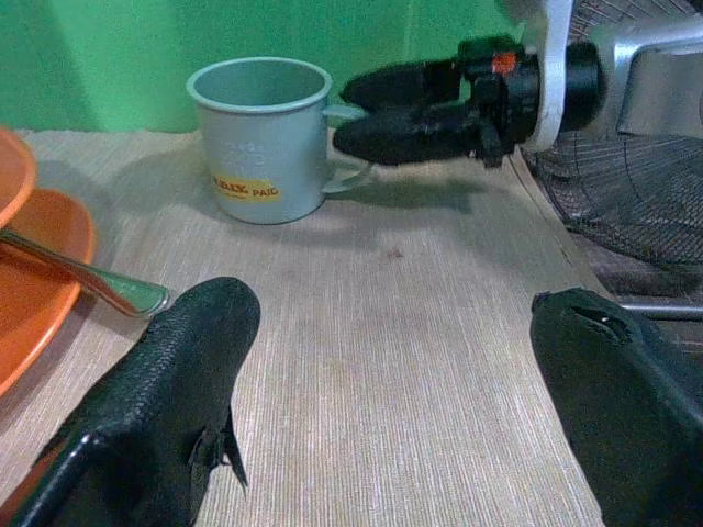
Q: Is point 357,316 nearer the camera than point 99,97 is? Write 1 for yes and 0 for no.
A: 1
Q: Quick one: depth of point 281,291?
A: Around 240 millimetres.
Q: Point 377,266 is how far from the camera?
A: Close to 256 millimetres.
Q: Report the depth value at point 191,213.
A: I'd estimate 289 millimetres.
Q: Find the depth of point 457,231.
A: It's roughly 283 millimetres from the lens.
